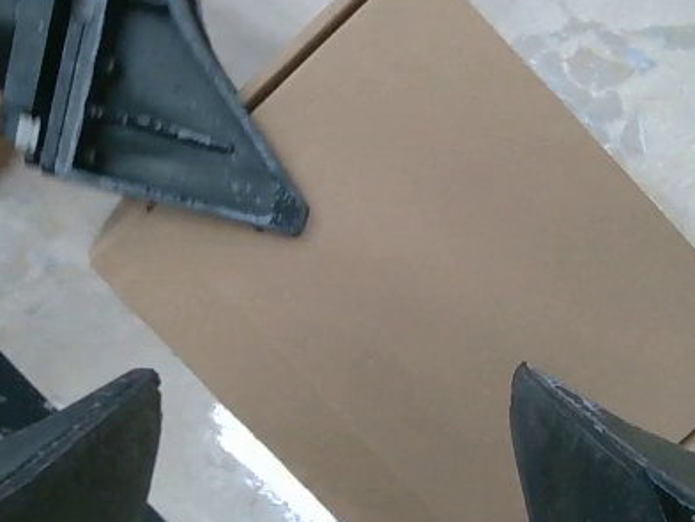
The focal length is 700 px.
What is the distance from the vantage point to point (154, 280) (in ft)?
0.809

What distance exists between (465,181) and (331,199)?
0.156 feet

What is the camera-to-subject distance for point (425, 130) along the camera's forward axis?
0.245m

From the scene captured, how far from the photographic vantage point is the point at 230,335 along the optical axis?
0.248 metres

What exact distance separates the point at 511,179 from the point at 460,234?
2.6 cm

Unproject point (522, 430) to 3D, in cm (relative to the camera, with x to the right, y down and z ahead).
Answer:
(3.4, 3.3, 13.6)

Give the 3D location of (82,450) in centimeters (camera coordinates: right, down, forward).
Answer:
(-4.0, 2.8, 10.2)

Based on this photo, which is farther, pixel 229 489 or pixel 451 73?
pixel 229 489

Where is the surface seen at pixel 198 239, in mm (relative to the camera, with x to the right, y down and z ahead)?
(-52, -7, 245)

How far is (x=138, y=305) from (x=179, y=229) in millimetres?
31

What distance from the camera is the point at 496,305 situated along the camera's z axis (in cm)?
24.8

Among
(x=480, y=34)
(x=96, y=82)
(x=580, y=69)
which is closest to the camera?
(x=96, y=82)

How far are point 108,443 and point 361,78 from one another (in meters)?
0.166

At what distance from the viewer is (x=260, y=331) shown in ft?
0.811

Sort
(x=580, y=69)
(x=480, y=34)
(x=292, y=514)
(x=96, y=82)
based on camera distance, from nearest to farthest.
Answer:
(x=96, y=82) < (x=480, y=34) < (x=292, y=514) < (x=580, y=69)

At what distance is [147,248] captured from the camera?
246 millimetres

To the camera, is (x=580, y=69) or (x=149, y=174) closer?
(x=149, y=174)

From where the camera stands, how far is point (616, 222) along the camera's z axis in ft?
0.815

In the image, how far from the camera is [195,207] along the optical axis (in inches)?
9.15

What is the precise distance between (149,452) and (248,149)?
0.123 m

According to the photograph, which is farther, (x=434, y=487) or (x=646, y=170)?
(x=646, y=170)

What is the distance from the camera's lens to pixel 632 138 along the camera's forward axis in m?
0.322

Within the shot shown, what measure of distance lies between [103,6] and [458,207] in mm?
132
